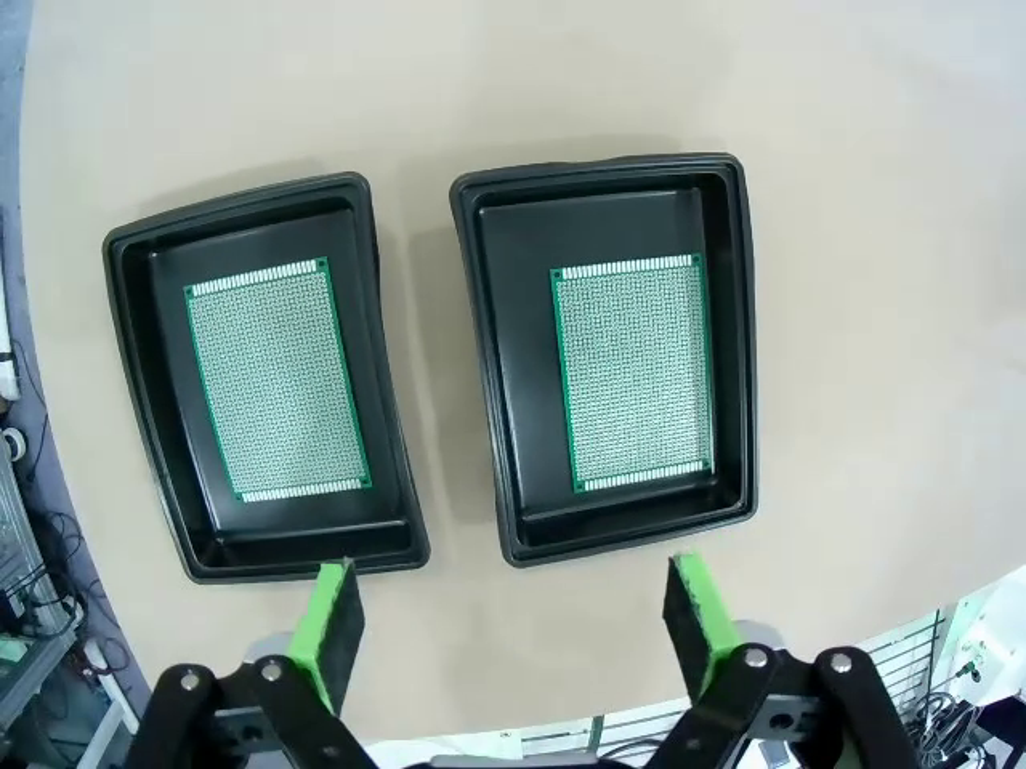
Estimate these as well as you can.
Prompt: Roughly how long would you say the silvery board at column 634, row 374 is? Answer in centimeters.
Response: 12.0 cm.

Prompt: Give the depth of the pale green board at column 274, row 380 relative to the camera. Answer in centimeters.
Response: 27.2 cm.

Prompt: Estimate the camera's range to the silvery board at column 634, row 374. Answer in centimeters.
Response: 29.5 cm.

